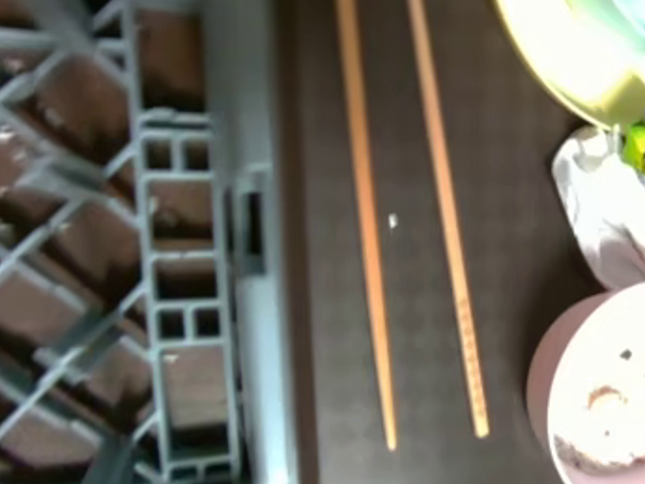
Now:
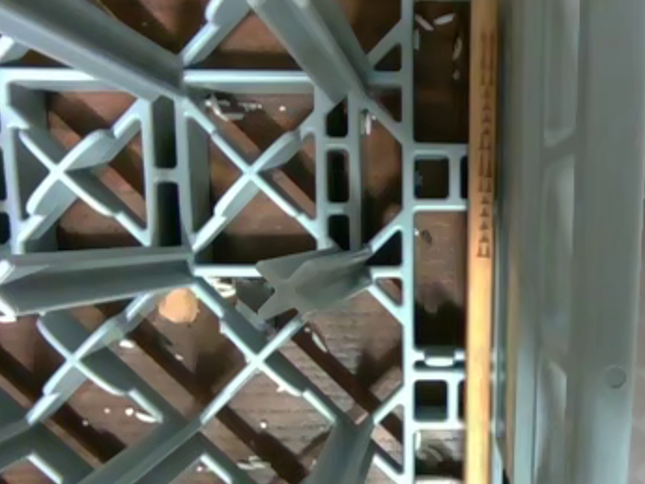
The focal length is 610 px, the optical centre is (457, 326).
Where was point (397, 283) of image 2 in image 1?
[125, 59]
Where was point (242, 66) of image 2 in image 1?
out of view
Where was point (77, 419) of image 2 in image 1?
out of view
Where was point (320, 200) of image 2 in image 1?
out of view
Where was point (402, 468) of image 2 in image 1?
[140, 214]
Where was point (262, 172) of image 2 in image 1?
out of view
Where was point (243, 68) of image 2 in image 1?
out of view
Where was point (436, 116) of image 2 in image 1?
out of view
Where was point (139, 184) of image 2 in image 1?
out of view
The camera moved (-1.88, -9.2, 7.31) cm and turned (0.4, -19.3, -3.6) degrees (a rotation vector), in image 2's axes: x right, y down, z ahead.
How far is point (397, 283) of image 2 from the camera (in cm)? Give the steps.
Same point in image 1: (125, 59)
Lens distortion: small
Without the rotation = (125, 59) rotated by (-0.4, 19.3, 3.6) degrees = (373, 80)
Shift in y = 80 - 283 = -203 px
Pixels from centre = 80 - 326 = -246 px
Depth = (focal length × move down - pixels from centre × move ahead) / shift = (610 × (-9.2) - (-246) × 7.31) / (-203) = (-5612 - (-1798.26)) / (-203) = -3813.74 / (-203) = 18.8 cm
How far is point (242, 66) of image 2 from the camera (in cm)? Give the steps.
Same point in image 1: out of view, so can't triangulate
Estimated depth ≈ 17.8 cm
